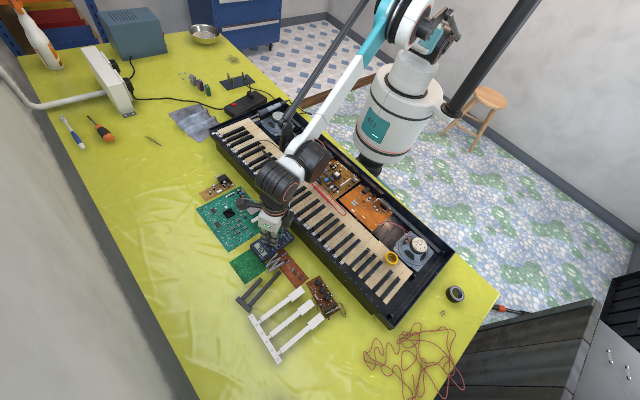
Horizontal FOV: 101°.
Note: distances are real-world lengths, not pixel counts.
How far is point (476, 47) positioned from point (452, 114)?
1990 mm

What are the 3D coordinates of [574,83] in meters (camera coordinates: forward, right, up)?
(2.057, 1.973, 0.903)

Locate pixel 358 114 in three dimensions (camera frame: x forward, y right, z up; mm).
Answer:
(2495, 362, 804)

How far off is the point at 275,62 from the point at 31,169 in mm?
2514

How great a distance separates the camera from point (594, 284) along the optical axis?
6.253ft

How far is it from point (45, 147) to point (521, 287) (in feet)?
8.284

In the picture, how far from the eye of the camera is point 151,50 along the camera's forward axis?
1226 mm

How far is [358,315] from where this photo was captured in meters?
0.767

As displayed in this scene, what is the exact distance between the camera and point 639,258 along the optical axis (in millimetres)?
2042

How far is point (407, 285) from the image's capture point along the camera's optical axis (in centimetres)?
84.3

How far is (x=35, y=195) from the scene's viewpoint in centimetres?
52.7

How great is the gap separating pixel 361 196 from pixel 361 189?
0.108ft

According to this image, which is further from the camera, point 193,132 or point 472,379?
point 193,132

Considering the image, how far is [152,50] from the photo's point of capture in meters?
1.229

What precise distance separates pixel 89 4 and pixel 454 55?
2.788 metres

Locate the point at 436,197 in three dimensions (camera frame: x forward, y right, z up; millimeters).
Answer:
(2087, 917, 20)

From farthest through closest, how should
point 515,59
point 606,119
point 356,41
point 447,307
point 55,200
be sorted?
point 356,41 → point 515,59 → point 606,119 → point 447,307 → point 55,200

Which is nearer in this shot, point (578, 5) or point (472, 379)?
point (472, 379)

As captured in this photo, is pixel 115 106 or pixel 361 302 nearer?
pixel 361 302

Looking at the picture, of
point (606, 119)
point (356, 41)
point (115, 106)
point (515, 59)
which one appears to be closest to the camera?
point (115, 106)

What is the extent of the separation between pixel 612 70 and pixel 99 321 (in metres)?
3.060

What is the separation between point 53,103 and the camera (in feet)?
3.110

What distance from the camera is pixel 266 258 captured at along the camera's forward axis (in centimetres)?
78.1
